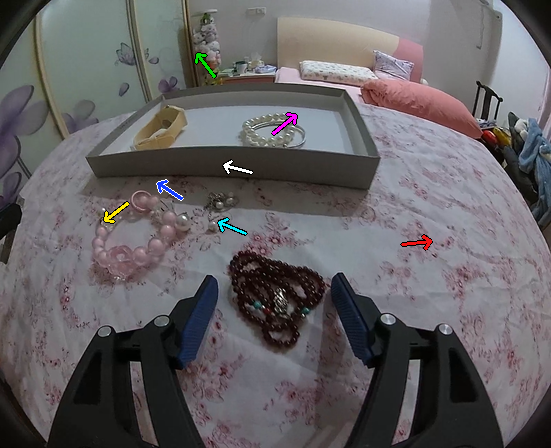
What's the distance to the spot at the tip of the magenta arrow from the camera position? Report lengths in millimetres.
Around 267 millimeters
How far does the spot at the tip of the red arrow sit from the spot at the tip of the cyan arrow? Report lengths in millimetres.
Around 167 millimeters
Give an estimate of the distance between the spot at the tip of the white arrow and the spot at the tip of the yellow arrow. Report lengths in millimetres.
Around 124 millimeters
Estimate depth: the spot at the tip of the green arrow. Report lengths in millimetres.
Around 1421 millimeters
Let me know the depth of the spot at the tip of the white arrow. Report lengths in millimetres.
Around 170 millimeters
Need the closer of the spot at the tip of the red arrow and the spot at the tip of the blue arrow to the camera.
The spot at the tip of the red arrow
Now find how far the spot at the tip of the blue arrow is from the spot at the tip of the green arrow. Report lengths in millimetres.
Around 2077 millimeters
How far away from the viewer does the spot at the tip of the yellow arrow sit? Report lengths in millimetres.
Around 150 millimeters
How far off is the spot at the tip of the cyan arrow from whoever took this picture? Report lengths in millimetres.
Around 153 millimeters
